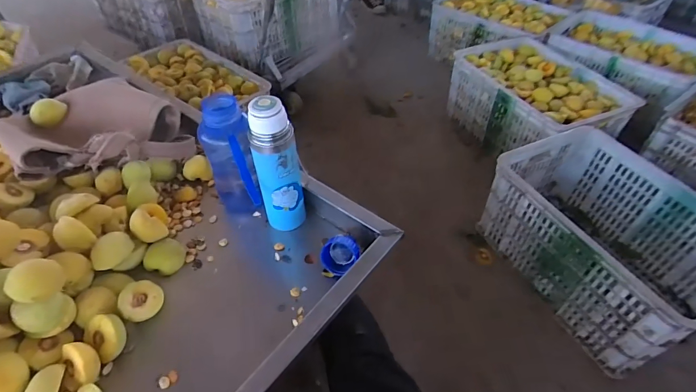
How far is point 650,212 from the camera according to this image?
124.3 centimetres

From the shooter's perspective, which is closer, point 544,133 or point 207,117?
point 207,117

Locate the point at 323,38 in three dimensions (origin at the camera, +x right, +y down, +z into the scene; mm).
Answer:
(-118, -749, 1821)

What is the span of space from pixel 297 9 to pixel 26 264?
1489 millimetres

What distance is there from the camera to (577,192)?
137.7cm

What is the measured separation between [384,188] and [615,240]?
84.1 centimetres

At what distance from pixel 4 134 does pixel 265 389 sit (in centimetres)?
65.3

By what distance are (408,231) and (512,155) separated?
36.6cm

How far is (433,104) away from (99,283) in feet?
5.079

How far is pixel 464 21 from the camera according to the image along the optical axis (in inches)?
70.80

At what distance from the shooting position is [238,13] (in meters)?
1.490

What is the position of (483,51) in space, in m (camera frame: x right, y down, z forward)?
(0.542, -0.576, 1.528)

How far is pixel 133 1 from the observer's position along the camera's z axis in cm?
160.2

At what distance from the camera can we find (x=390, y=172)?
1.319 meters

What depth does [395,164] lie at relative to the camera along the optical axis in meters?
1.342

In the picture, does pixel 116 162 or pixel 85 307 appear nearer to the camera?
pixel 85 307

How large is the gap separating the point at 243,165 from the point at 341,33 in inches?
55.07

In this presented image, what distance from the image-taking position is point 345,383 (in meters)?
0.624

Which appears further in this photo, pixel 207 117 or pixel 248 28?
pixel 248 28

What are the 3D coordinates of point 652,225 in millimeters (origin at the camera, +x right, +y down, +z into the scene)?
(992, 97, 1246)

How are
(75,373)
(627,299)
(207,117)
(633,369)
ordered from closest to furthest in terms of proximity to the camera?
(75,373) → (207,117) → (627,299) → (633,369)

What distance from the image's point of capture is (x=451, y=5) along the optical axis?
1863mm

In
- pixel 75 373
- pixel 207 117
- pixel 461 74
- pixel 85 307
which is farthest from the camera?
pixel 461 74
